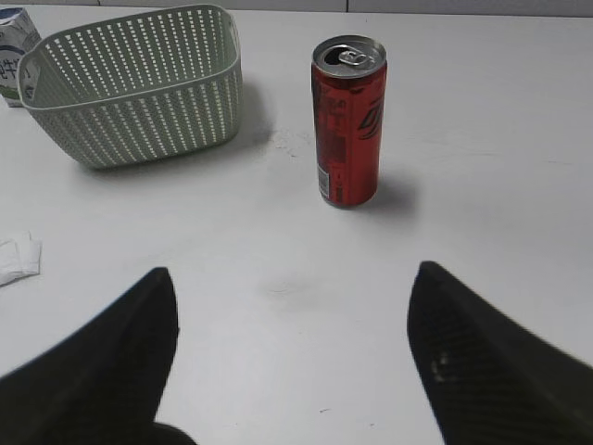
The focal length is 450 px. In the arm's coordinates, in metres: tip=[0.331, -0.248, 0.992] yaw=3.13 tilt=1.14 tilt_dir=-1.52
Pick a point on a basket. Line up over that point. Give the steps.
Basket: pixel (131, 107)
Going straight down, the gripper lands: below the image
Gap right in the image ≈ -0.150 m
Gap up in the image ≈ 0.259 m
Image right, in the arm's axes = (cos(yaw), sin(yaw)) = (cos(3.13), sin(3.13)) = (-1.000, 0.012)
Image up, in the arm's axes = (-sin(yaw), cos(yaw)) = (-0.012, -1.000)
Move = gap right · image right + gap up · image up = -0.150 · (-1.000, 0.012) + 0.259 · (-0.012, -1.000) = (0.147, -0.261) m
New position = tip + move = (0.331, -0.248) + (0.147, -0.261) = (0.478, -0.509) m
Distance to move = √(0.147² + (-0.261)²) = 0.300 m
Lined up before moving (within 0.02 m)? 0.300 ≥ 0.02, so no
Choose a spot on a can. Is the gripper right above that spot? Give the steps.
Can: pixel (348, 67)
Going straight down, the gripper lands: below the image
Gap right in the image ≈ 0.032 m
Gap up in the image ≈ 0.208 m
Image right, in the arm's axes = (cos(yaw), sin(yaw)) = (cos(3.13), sin(3.13)) = (-1.000, 0.012)
Image up, in the arm's axes = (-sin(yaw), cos(yaw)) = (-0.012, -1.000)
Move = gap right · image right + gap up · image up = 0.032 · (-1.000, 0.012) + 0.208 · (-0.012, -1.000) = (-0.034, -0.208) m
New position = tip + move = (0.331, -0.248) + (-0.034, -0.208) = (0.297, -0.456) m
Distance to move = √((-0.034)² + (-0.208)²) = 0.211 m
Lined up (within 0.02 m)? 0.211 ≥ 0.02, so no
